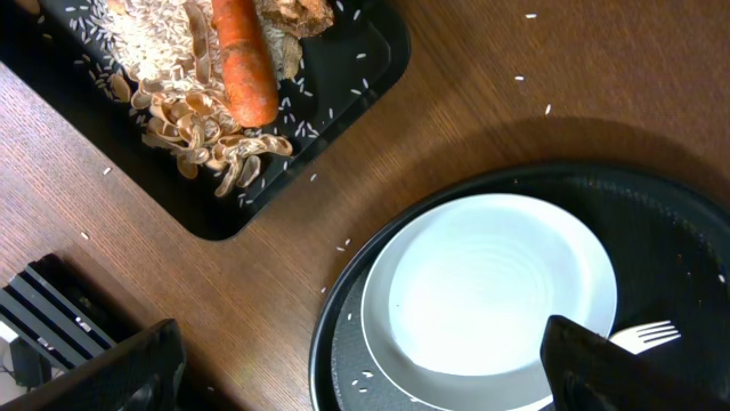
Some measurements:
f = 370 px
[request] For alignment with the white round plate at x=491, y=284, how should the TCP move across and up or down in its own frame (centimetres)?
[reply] Move the gripper 9.7 cm right and 10.9 cm down.
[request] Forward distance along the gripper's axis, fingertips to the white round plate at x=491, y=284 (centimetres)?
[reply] 16.1 cm along the approach axis.
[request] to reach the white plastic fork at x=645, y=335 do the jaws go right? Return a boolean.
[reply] true
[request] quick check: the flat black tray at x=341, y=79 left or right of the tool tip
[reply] From what I can see, left.
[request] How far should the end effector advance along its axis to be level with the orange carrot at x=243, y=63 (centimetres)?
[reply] About 16.1 cm.
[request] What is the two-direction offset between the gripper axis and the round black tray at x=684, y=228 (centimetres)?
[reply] To center the round black tray at x=684, y=228 on the tool axis, the gripper moves 23.2 cm right and 6.0 cm down.
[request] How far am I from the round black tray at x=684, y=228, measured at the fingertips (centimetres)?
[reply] Estimated at 29.0 cm.
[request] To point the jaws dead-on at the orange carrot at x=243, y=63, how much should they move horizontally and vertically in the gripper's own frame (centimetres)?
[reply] In gripper coordinates, pointing the fingers straight at the orange carrot at x=243, y=63 calls for a shift of 7.2 cm left and 5.2 cm up.
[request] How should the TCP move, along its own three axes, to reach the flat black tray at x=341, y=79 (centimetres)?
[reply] In the end effector's own frame, reaching the flat black tray at x=341, y=79 takes a move of 1.7 cm left, 3.9 cm up and 19.2 cm forward.
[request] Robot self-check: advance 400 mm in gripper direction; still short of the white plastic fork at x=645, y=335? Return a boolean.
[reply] false
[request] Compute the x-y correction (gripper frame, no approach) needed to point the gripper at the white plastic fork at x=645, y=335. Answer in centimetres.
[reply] You'd move 22.3 cm right and 14.9 cm down.
